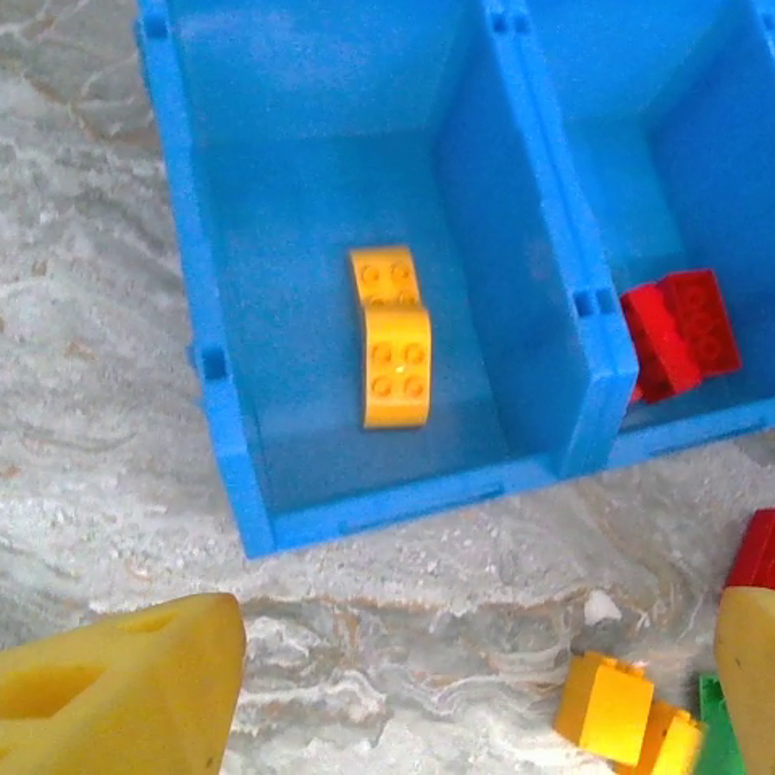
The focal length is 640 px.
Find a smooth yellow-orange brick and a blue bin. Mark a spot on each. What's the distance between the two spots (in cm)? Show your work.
Smooth yellow-orange brick: at (606, 701), depth ≈ 30.2 cm
Blue bin: at (328, 128), depth ≈ 35.8 cm
Difference across the image ≈ 33.1 cm
Depth difference = 35.8 - 30.2 = 5.6 cm
Straight-line distance = √(difference across the image² + depth difference²) = √(33.1² + 5.6²) = 33.6 cm
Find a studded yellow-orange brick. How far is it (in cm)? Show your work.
Position in the image: (397, 378)
Edge pixels: (397, 307), (397, 427)
Span in pixels = 427 - 307 = 120 px
Physical span ≈ 6.0 cm
Depth = focal length × physical span / span in pixels = 640 × 6.0 / 120 = 32.0 cm
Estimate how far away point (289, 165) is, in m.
0.354
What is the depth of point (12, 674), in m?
0.069
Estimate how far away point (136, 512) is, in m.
0.297
